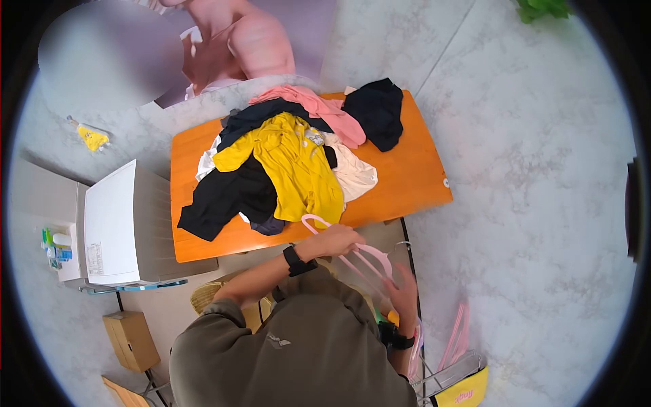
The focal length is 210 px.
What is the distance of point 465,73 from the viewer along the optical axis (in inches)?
21.01

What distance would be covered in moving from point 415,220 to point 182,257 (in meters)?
1.342

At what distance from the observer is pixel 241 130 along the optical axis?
0.656 meters

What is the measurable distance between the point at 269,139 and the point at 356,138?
31.9 centimetres

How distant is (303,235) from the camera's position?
74.0 cm

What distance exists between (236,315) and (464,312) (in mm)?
982

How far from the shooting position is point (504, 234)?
0.566 metres

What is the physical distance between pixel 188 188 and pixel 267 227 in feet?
1.267

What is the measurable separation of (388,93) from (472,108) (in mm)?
369

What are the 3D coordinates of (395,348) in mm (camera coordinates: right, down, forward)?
(169, 332, 400)

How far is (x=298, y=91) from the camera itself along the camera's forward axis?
0.678m

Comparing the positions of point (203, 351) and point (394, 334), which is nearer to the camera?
point (203, 351)

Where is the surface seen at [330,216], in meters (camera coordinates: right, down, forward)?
(0.020, 0.022, 0.708)

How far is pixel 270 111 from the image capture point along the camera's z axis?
2.246ft

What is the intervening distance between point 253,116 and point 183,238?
53.0cm

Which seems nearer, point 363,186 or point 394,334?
point 394,334

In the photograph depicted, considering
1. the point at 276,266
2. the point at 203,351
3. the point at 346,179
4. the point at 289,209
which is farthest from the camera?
the point at 346,179

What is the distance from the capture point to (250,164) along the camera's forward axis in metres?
0.604

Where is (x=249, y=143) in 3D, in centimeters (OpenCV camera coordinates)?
(-25.6, -22.4, 64.7)

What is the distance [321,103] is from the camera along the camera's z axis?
0.677 m

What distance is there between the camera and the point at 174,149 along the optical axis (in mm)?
719

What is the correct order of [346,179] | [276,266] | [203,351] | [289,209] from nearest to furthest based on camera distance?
1. [203,351]
2. [276,266]
3. [289,209]
4. [346,179]
